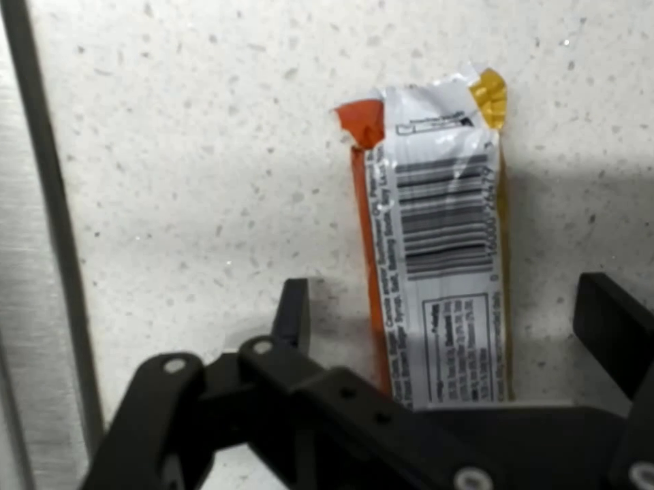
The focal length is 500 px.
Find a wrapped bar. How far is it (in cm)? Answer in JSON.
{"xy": [443, 259], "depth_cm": 13.3}
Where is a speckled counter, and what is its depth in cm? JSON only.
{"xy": [201, 190], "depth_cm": 15.8}
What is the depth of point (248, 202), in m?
0.158
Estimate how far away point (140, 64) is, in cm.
14.9
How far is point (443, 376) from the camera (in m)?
0.143
